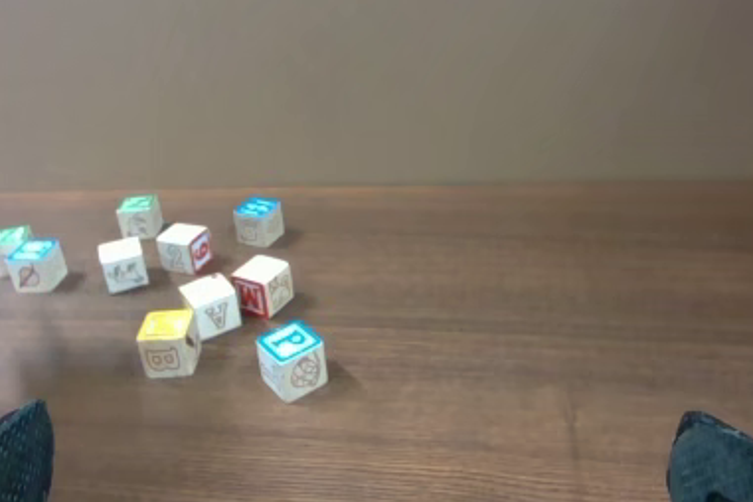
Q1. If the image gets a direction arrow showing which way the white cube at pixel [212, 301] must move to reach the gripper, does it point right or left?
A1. right

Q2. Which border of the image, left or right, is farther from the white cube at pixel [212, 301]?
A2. right

